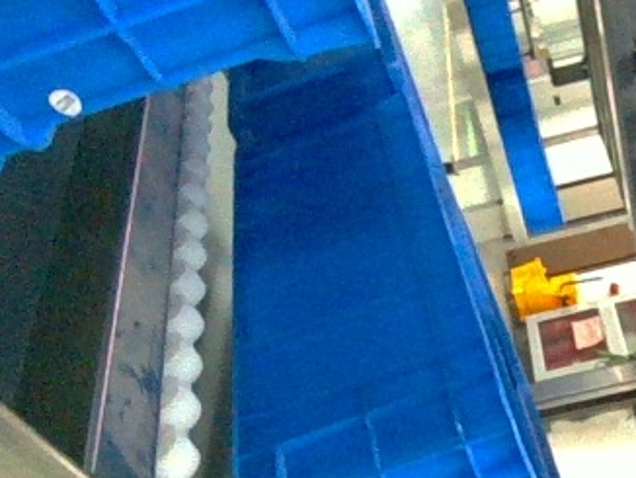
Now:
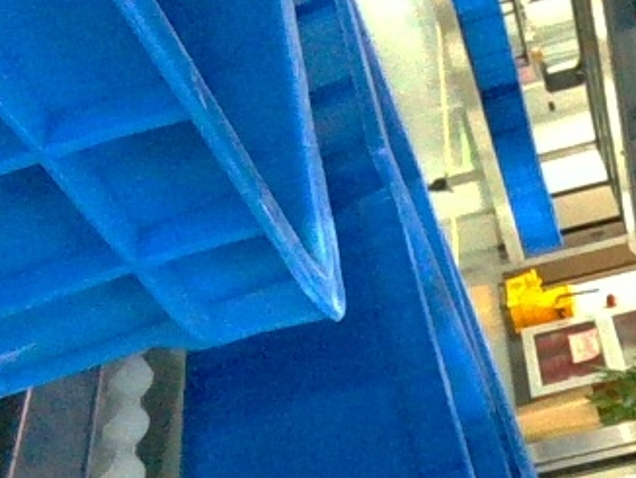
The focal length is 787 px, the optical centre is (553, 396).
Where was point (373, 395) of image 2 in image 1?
[389, 236]
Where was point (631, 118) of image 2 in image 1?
[619, 70]
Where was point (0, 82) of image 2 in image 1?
out of view
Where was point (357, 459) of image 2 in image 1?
[376, 280]
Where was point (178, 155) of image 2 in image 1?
out of view
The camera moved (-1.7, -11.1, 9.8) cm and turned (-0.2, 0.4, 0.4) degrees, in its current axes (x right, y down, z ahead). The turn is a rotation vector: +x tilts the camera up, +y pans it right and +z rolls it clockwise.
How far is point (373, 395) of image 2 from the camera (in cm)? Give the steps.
Same point in image 1: (389, 236)
Lens distortion: small
Corrected for the turn = (389, 236) rotated by (0.2, -0.4, -0.4) degrees = (382, 234)
Disparity in y = 234 - 395 = -161 px
Pixels from centre = 234 - 396 = -162 px
Depth = (focal length * move down - pixels from centre * move ahead) / disparity = (787 * (-11.1) - (-162) * 9.8) / (-161) = (-8735.7 - (-1587.6)) / (-161) = -7148.1 / (-161) = 44.4 cm
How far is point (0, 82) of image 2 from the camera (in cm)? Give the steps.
Same point in image 1: out of view, so can't triangulate
Estimated depth: about 11.4 cm
